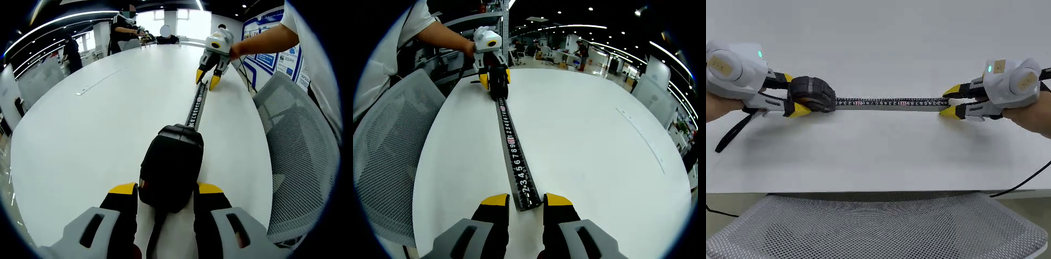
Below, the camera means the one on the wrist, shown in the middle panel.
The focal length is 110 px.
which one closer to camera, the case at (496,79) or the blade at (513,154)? blade
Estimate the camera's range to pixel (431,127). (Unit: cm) 21.5
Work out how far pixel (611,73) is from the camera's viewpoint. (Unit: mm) 3748
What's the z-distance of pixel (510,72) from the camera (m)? 0.536
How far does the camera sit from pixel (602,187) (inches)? 5.2
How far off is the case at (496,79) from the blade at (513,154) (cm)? 20.7
